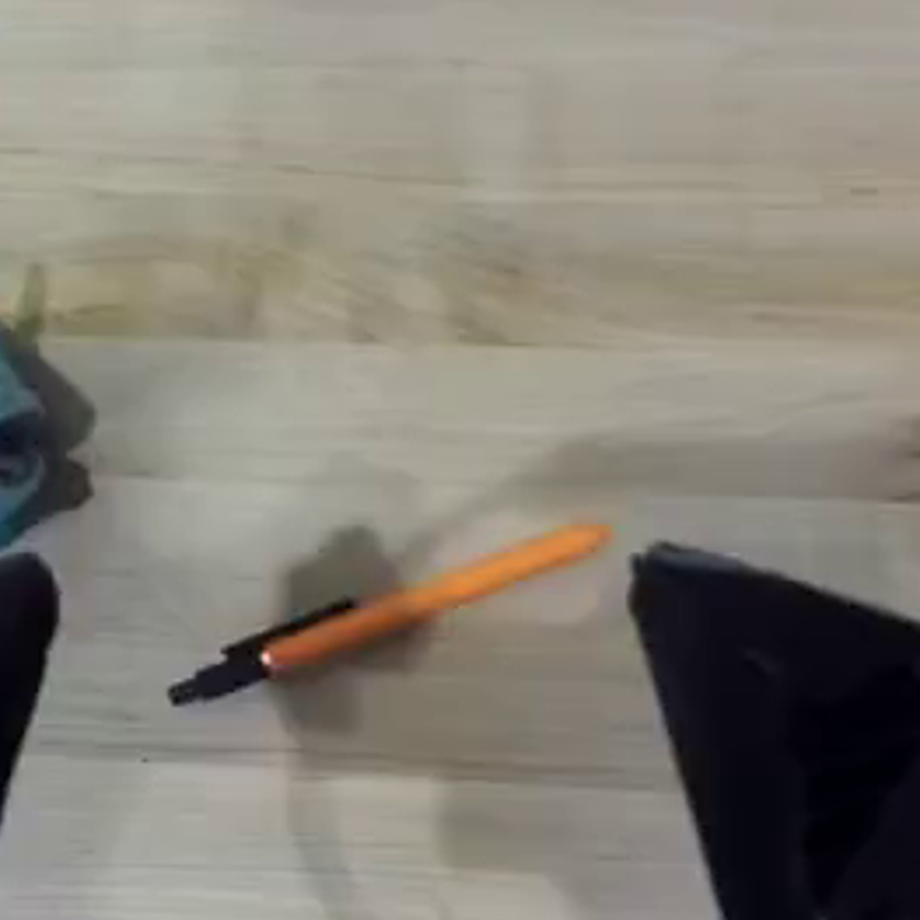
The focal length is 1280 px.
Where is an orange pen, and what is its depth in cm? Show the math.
Location: (323, 634)
Edges: (169, 695), (603, 526)
Apparent size = √((603 - 169)² + (695 - 526)²) = 466 px
Actual size ≈ 14.5 cm
Distance = focal length × actual size / apparent size = 1280 × 14.5 / 466 = 39.8 cm
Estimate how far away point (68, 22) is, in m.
0.429
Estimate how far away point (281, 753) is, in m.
0.405
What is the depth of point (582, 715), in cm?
39.6
